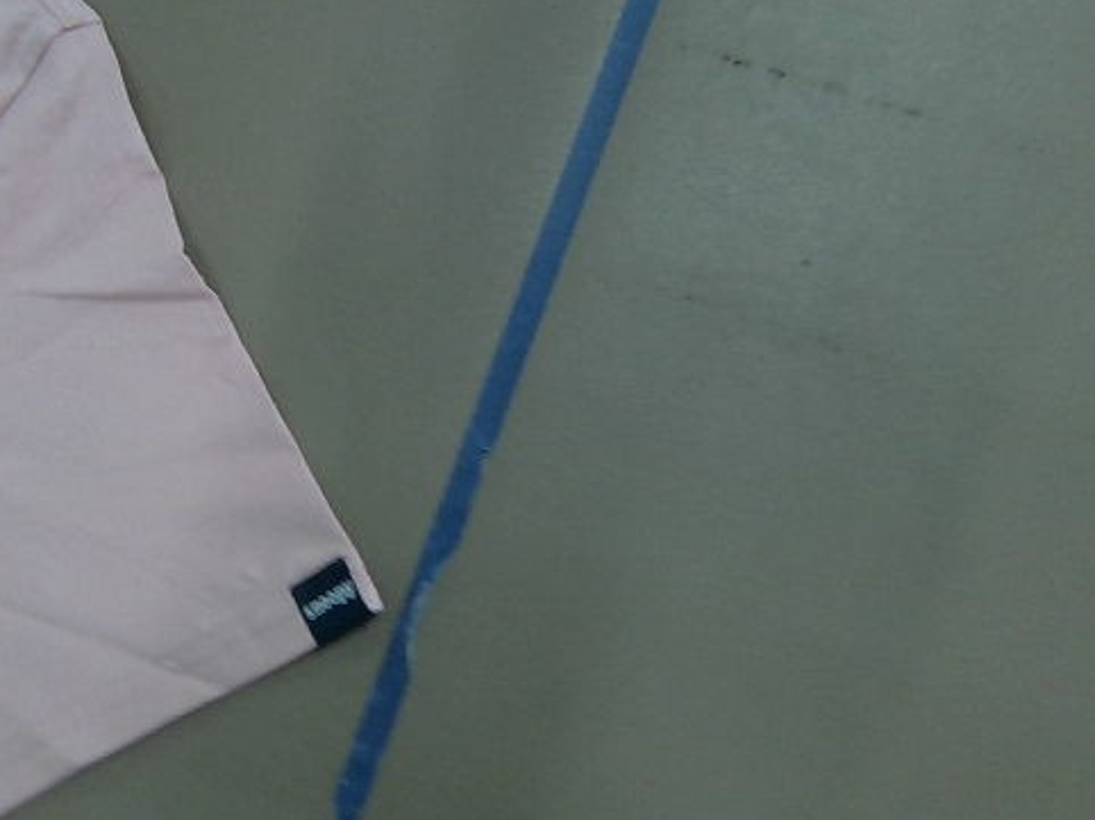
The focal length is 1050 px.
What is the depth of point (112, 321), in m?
0.343
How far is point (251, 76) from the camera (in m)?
0.352
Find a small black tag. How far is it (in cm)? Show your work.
Position in the image: (332, 598)
Edges: (316, 576), (347, 631)
Apparent size = sqrt((347 - 316)**2 + (631 - 576)**2) = 63 px
Physical size ~ 1.9 cm
Distance from the camera = focal length * physical size / apparent size = 1050 * 1.9 / 63 = 31.7 cm
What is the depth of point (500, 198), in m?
0.337
